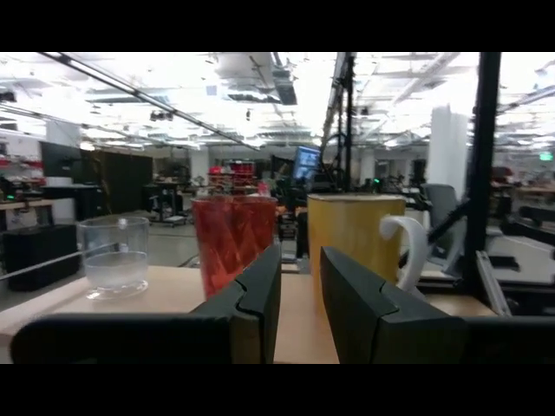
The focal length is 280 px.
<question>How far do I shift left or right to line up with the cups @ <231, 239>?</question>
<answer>Something like 55 millimetres left.</answer>
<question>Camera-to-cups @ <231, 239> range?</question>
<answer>Maybe 266 millimetres.</answer>
